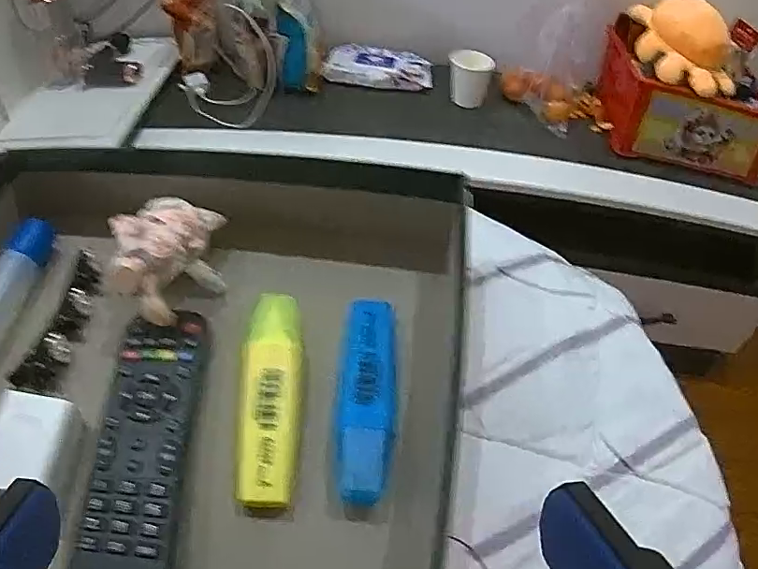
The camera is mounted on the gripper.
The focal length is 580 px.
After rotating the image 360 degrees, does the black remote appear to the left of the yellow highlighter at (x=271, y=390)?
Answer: yes
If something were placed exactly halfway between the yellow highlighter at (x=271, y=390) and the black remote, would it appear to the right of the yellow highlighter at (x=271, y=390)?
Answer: no
